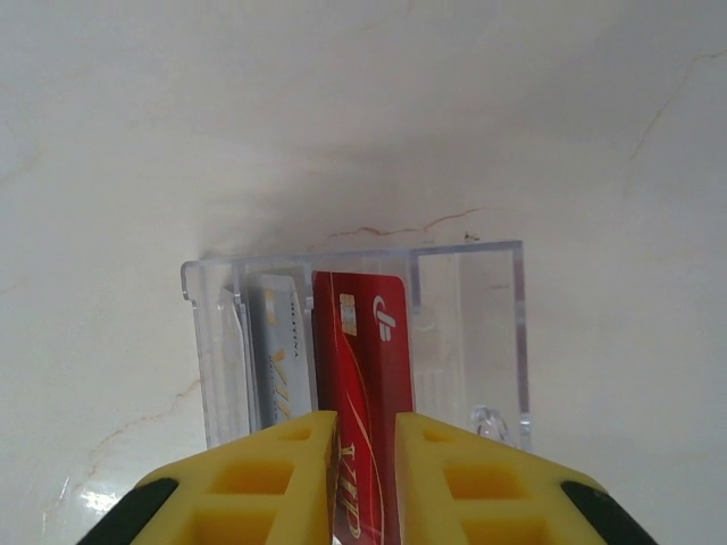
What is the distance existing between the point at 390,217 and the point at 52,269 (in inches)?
5.66

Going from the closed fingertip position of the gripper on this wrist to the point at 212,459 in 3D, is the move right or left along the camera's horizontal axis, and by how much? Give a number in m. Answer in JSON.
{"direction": "left", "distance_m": 0.025}

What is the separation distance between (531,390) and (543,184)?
88mm

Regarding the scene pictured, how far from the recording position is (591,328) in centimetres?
19.1

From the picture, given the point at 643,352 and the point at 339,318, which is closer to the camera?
the point at 339,318

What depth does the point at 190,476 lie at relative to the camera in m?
0.064

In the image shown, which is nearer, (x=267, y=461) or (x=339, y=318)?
(x=267, y=461)

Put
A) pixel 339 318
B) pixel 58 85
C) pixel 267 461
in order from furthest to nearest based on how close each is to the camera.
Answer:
pixel 58 85
pixel 339 318
pixel 267 461

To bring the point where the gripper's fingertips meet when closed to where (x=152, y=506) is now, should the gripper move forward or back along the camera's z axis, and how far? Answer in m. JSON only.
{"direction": "back", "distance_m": 0.037}

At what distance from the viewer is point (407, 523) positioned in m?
0.074

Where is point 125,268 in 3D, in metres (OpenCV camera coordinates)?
(-0.099, -0.002, 0.187)

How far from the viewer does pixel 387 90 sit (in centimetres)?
18.3

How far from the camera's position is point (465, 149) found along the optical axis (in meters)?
0.185

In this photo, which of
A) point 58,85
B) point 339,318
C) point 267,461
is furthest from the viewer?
point 58,85

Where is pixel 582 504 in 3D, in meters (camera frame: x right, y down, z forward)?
(0.029, 0.030, 0.058)

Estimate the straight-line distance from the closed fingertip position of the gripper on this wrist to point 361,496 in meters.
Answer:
0.025

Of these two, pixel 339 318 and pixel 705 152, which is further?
pixel 705 152

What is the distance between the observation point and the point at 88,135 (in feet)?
0.600

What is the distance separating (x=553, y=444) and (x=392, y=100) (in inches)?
6.43

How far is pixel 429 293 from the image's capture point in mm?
189

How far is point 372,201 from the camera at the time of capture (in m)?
0.186

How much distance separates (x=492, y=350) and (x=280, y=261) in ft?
0.320

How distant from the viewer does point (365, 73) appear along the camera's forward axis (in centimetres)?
18.3

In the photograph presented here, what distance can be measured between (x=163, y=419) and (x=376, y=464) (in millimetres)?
128

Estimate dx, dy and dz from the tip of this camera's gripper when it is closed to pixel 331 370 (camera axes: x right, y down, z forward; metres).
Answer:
(-0.009, -0.009, 0.020)

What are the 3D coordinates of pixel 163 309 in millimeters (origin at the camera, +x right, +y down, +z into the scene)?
(-84, 16, 188)

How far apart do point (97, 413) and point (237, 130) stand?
0.446ft
